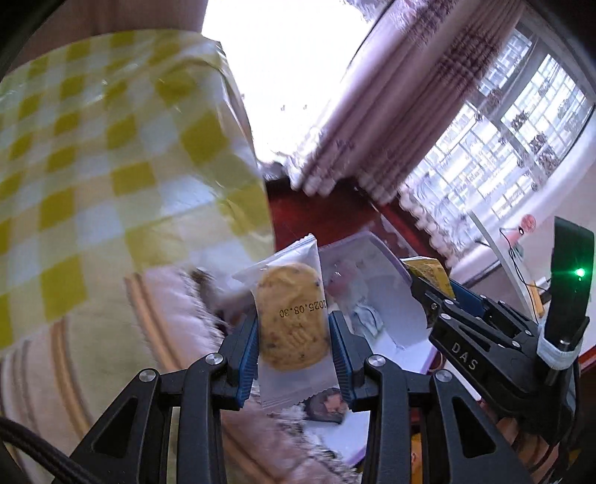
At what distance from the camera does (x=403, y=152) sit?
50.94 inches

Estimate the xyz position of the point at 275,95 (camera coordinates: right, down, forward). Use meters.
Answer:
(-0.089, -0.721, 0.852)

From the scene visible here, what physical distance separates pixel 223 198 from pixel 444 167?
173.6cm

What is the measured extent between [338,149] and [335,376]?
1.08 meters

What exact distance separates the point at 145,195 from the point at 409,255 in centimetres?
177.7

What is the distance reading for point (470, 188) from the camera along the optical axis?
1277 mm

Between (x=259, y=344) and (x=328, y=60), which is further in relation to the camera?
(x=328, y=60)

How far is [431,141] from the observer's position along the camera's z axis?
1.16m

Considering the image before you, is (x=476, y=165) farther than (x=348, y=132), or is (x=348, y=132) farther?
(x=476, y=165)

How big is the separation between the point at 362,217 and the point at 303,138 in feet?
2.51

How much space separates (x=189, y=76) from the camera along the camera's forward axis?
0.703 ft

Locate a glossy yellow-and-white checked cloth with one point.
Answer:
(93, 156)

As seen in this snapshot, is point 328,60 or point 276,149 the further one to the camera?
point 276,149

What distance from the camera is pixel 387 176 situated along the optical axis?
1440 mm

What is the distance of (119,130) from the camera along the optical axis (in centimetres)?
23.5

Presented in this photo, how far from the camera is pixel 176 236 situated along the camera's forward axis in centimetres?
21.1

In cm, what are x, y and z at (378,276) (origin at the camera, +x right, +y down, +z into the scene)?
(16.1, 4.0, 42.1)

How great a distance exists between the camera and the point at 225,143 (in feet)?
0.80
